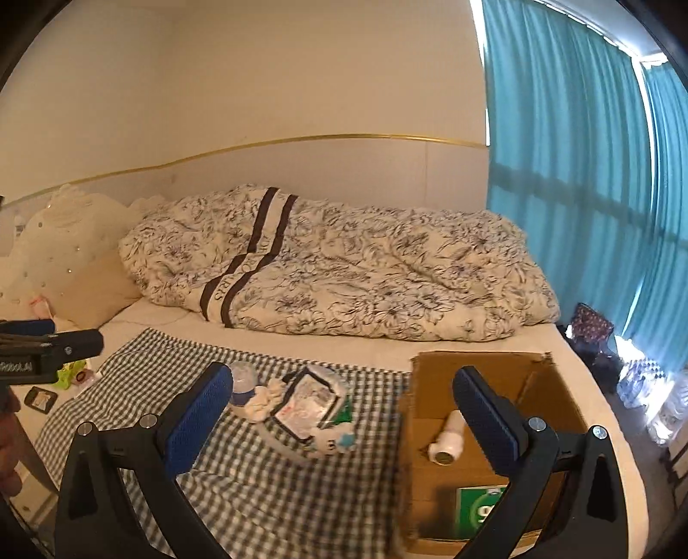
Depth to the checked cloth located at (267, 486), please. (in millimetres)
roughly 302 mm
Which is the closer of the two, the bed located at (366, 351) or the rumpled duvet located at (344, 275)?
the bed
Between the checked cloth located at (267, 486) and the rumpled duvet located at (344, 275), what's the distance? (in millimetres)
roughly 625 mm
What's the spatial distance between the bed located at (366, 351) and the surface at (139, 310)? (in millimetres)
roughly 845 mm
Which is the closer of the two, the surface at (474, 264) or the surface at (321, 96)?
the surface at (474, 264)
